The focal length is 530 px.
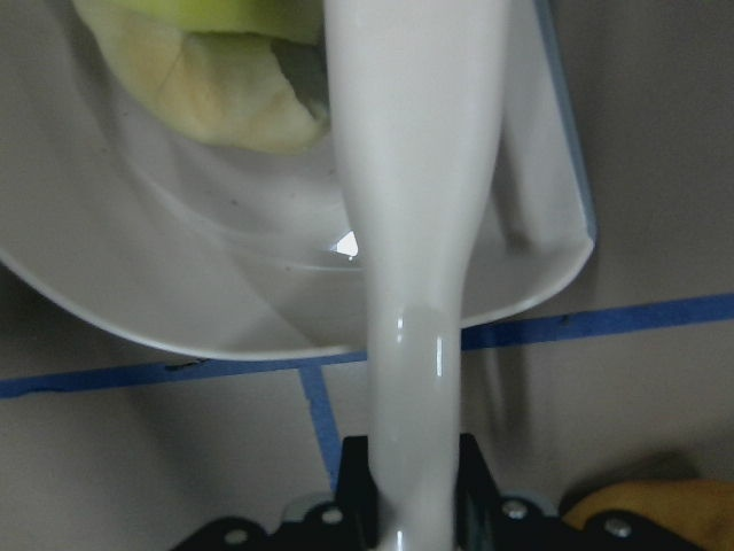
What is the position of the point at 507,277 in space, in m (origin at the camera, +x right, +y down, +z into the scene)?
(0.045, 0.002, 0.179)

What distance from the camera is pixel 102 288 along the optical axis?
17.2cm

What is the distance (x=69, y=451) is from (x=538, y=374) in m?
0.215

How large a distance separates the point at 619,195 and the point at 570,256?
0.080ft

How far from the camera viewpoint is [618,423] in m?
0.196

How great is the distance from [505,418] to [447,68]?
14.0 cm

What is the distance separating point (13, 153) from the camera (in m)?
0.171

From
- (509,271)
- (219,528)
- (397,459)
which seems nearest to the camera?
(219,528)

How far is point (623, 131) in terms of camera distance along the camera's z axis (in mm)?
163

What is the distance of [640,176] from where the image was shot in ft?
0.546

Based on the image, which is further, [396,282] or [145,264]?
[145,264]

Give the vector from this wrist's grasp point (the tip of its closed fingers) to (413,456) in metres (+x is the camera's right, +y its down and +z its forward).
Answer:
(-0.001, -0.016, -0.033)

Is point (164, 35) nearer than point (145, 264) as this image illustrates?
Yes

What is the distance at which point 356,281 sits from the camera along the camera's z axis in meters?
0.185

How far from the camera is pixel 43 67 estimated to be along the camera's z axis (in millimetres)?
176

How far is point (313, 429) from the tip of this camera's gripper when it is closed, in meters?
0.070

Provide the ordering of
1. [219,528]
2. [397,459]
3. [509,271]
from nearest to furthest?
[219,528]
[397,459]
[509,271]

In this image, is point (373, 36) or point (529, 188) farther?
point (529, 188)

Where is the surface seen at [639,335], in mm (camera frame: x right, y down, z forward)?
(92, 22, 184)

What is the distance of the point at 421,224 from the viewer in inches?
4.66

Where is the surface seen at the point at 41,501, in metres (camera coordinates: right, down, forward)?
(-0.165, 0.114, 0.262)

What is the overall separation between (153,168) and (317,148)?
0.062 m

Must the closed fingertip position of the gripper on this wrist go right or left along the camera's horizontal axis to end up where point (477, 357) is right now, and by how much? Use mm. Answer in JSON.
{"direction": "right", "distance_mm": 28}

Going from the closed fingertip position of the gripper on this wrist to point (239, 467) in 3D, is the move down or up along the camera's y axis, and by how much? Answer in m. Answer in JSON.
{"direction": "down", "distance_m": 0.026}

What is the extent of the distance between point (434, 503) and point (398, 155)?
83 millimetres

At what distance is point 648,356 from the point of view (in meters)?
0.186

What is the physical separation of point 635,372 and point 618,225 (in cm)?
5.5
